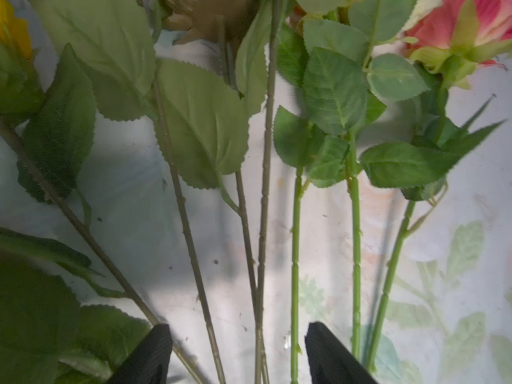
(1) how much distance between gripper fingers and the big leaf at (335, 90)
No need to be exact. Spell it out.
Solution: fifteen centimetres
